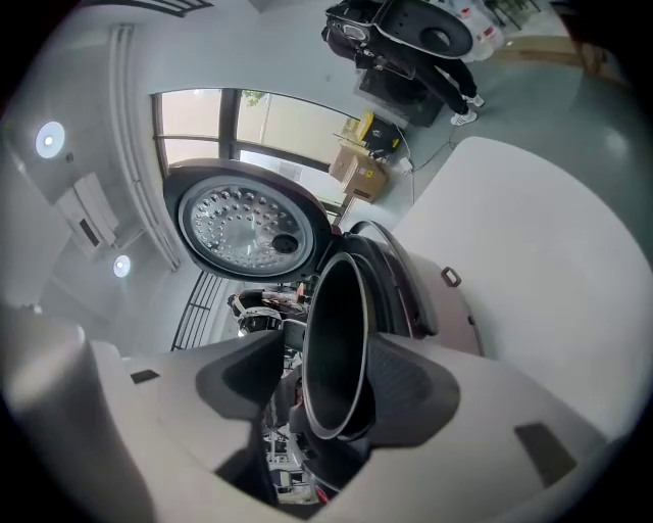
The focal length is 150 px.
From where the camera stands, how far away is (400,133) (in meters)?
1.567

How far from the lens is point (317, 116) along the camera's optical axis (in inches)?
73.30

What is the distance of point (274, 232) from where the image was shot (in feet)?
0.577

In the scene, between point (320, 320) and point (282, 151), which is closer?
point (320, 320)

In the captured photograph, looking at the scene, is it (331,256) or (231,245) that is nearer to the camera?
(231,245)

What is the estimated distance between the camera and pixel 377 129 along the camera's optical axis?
61.10 inches

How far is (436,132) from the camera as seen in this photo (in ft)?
3.526

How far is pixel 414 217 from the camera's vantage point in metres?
0.339

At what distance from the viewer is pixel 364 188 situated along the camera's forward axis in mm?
1978

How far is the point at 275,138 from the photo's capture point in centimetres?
210.2

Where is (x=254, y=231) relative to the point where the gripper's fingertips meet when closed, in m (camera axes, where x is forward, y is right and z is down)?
(0.054, -0.075, -0.082)

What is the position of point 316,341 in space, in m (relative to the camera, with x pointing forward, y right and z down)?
(0.280, -0.021, 0.166)

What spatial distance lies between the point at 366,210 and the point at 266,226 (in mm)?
2367

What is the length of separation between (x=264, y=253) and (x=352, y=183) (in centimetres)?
202.0

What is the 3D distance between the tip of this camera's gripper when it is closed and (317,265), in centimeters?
18.9

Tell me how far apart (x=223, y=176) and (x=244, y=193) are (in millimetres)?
55

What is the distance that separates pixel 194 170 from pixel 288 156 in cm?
281.0

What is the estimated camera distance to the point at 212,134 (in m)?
1.856

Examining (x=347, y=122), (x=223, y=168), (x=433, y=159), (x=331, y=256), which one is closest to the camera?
(x=223, y=168)

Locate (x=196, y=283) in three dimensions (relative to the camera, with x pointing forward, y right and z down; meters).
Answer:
(3.806, -3.997, 0.793)

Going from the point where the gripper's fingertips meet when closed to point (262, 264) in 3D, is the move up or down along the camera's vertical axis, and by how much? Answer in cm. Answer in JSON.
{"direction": "up", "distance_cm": 4.1}

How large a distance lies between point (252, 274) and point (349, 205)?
3.078m

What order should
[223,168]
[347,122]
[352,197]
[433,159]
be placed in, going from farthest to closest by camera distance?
1. [352,197]
2. [347,122]
3. [433,159]
4. [223,168]

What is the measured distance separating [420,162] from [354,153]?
1.005 m

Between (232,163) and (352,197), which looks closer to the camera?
(232,163)

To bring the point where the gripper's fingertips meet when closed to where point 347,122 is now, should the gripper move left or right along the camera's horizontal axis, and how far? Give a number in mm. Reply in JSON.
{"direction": "right", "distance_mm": 315}

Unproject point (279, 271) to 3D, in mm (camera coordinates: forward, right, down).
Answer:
(314, -102, 29)
